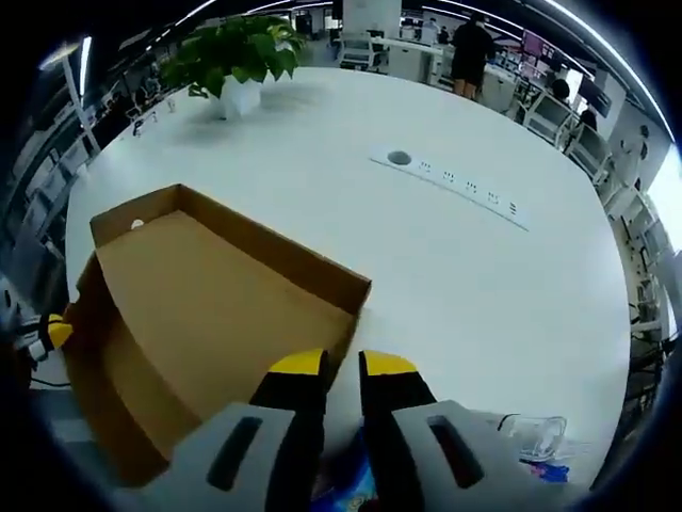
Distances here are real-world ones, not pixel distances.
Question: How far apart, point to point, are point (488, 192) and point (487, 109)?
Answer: It's about 21.8 in.

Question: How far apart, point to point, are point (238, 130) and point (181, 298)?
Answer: It's about 16.4 in.

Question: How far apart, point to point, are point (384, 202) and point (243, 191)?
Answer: It's about 8.1 in.

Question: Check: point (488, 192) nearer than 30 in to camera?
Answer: Yes.

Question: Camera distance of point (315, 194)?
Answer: I'd estimate 11.7 in.

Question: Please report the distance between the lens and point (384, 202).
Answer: About 11.4 in from the camera.

